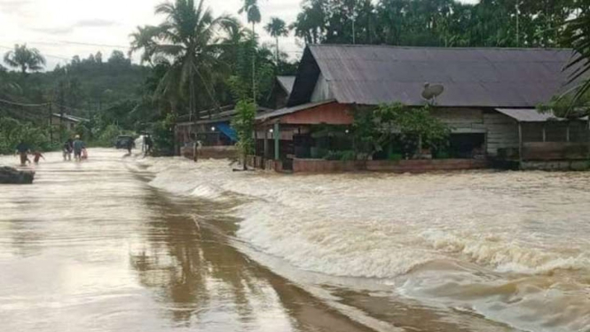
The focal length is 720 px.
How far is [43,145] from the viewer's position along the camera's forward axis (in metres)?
61.2

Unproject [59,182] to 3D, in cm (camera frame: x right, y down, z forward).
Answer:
(-768, 54, 2350)

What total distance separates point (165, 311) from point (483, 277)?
3.34 meters

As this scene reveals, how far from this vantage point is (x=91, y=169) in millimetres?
31234

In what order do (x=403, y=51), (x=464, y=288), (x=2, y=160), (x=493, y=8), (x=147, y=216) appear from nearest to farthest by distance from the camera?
(x=464, y=288)
(x=147, y=216)
(x=403, y=51)
(x=2, y=160)
(x=493, y=8)

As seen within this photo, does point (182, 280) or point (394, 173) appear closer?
point (182, 280)

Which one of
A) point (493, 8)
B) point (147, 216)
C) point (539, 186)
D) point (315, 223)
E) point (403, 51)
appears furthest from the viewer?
point (493, 8)

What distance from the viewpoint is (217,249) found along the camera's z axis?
33.4 ft

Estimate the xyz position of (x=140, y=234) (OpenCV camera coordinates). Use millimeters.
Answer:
(-2466, 1098, 11500)

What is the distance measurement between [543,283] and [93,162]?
115ft

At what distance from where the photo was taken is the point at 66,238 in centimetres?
1109

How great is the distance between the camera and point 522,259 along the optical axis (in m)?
8.25

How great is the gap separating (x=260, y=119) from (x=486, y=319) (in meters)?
22.5

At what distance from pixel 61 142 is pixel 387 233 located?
2566 inches

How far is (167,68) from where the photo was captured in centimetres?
4238

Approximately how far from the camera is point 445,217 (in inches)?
487

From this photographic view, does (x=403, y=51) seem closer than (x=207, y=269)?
No

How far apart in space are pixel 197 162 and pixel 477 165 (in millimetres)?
15165

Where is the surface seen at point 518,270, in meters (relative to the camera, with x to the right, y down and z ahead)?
(2.45, 1.14, 7.89)

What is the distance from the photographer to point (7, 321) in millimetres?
6191

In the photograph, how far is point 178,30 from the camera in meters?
39.8

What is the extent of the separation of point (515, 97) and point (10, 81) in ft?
215

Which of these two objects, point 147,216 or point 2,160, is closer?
point 147,216
